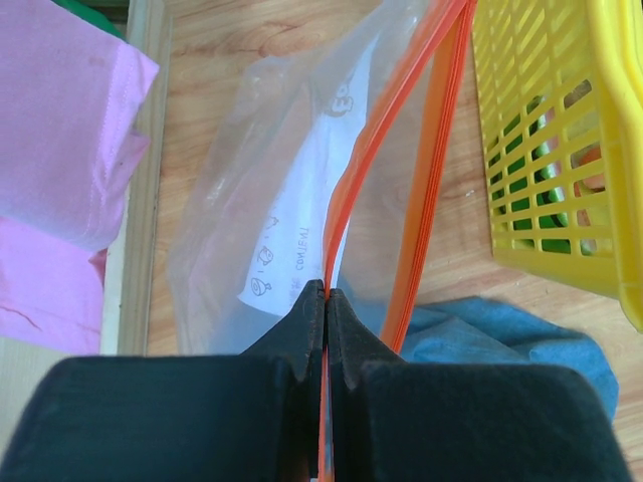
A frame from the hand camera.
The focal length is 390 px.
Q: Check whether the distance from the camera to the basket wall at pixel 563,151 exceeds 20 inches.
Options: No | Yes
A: No
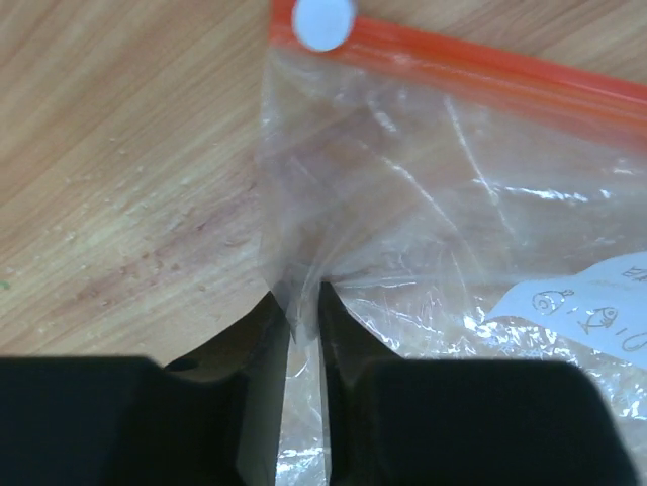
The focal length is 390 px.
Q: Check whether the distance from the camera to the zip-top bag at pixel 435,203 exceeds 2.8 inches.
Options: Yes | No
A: Yes
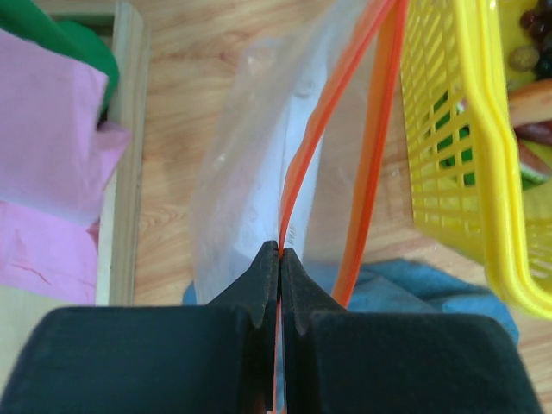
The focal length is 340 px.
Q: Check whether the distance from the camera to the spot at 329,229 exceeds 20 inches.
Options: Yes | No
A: No
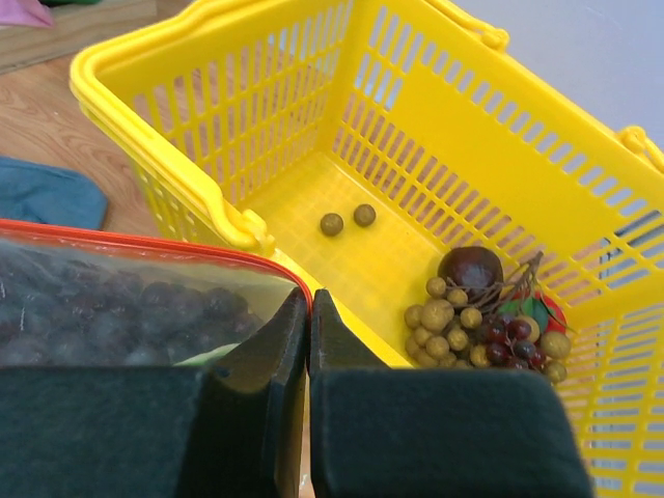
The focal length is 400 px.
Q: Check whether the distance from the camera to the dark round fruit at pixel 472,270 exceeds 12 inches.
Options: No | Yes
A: Yes
